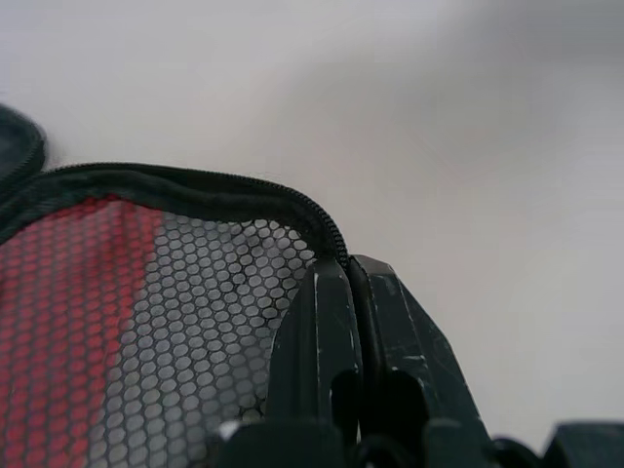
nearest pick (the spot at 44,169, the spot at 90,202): spot at 90,202
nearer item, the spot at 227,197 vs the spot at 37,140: spot at 227,197
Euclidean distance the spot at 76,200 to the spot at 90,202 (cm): 0.5
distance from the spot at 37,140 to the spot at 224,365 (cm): 11.9
